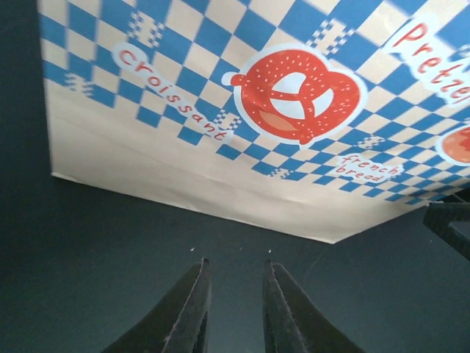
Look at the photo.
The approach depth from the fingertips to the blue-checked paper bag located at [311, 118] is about 6 cm.
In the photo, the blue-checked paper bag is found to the right of the gripper.
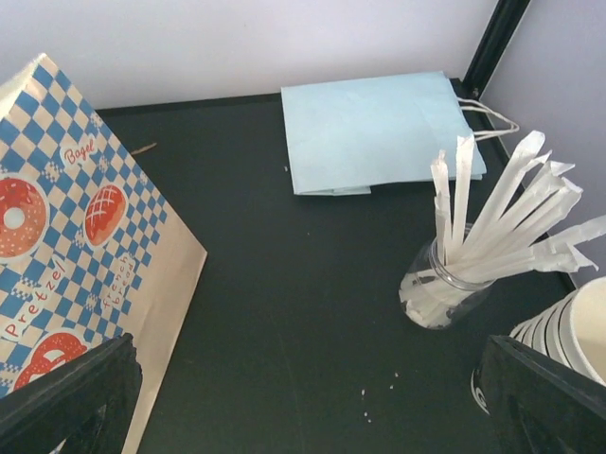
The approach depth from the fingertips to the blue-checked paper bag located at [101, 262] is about 17 cm.
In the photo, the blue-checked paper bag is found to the left of the gripper.
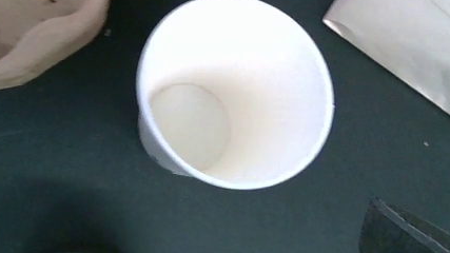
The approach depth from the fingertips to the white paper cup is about 16 cm.
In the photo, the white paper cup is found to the right of the gripper.
